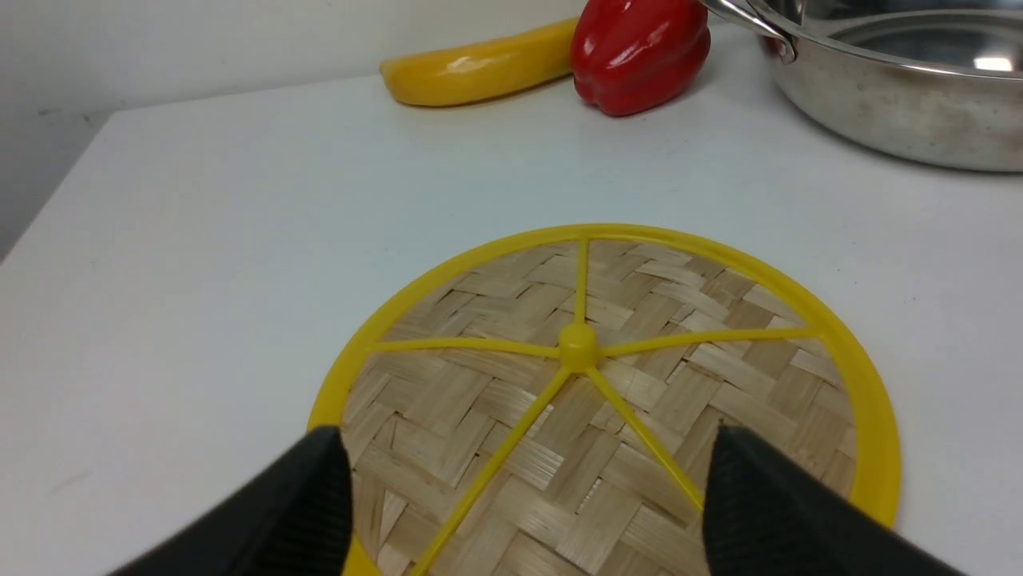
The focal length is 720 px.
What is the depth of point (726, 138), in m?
0.41
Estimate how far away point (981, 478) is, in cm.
24.4
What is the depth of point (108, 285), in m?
0.37
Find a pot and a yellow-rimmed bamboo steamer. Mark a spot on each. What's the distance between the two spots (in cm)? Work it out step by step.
Pot: pixel (897, 69), depth: about 32.3 cm
Yellow-rimmed bamboo steamer: pixel (534, 386), depth: about 26.6 cm
Offset across the image: about 21.1 cm
Depth offset = 32.3 - 26.6 = 5.7 cm
Straight-line distance = sqrt(offset across the image^2 + depth offset^2) = sqrt(21.1^2 + 5.7^2) = 21.9 cm
